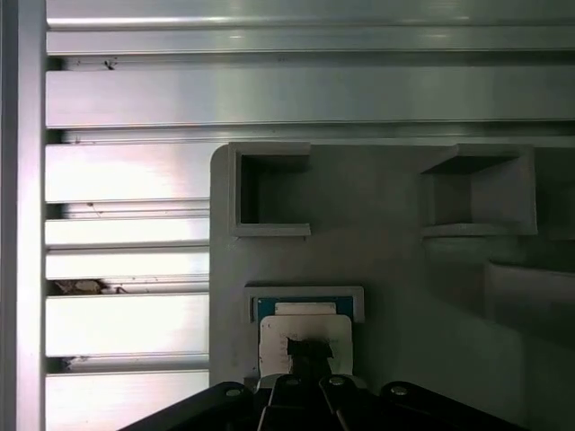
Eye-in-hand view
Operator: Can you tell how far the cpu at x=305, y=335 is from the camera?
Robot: about 6.5 inches
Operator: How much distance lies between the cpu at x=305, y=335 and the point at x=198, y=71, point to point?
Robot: about 5.8 inches
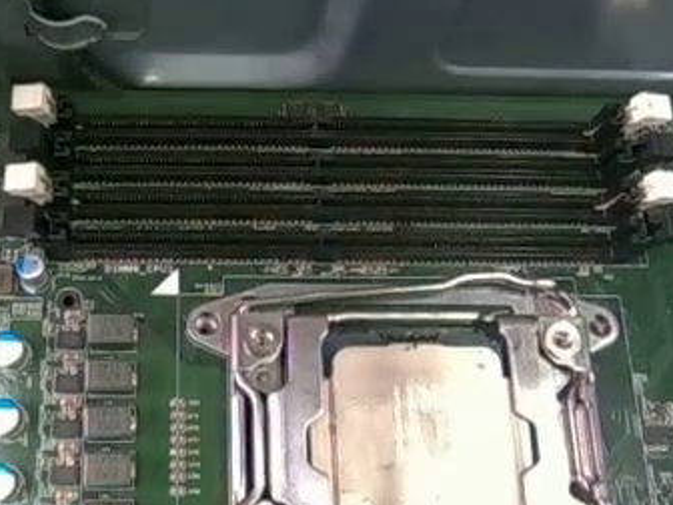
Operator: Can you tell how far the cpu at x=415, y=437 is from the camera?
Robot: about 7.0 inches
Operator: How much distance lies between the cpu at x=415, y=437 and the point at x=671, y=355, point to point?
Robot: about 2.8 inches
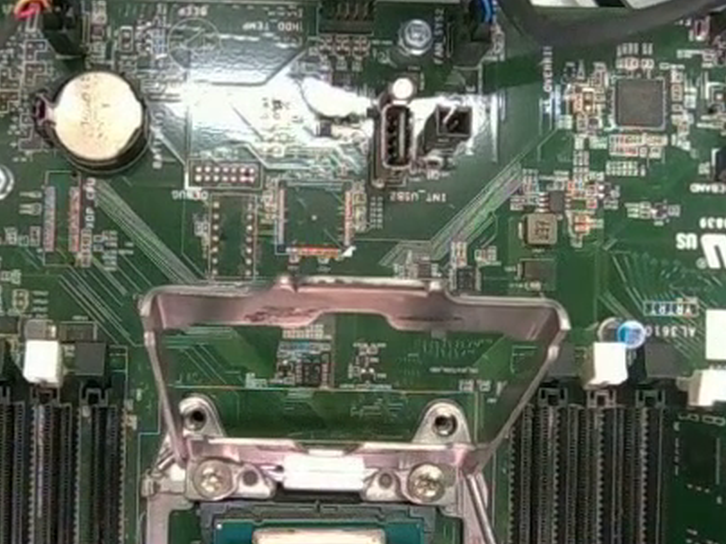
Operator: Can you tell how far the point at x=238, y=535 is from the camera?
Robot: about 5.8 inches
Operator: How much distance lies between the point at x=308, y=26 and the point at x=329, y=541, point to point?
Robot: about 4.6 inches
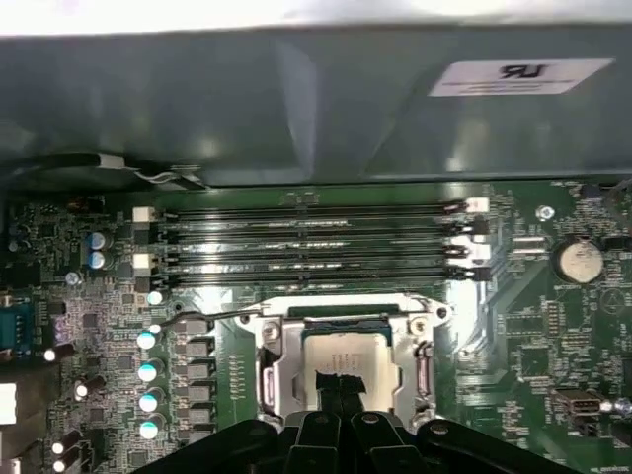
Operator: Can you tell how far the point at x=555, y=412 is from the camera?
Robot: about 7.5 inches
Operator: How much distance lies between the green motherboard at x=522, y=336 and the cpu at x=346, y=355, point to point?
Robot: about 3.5 inches
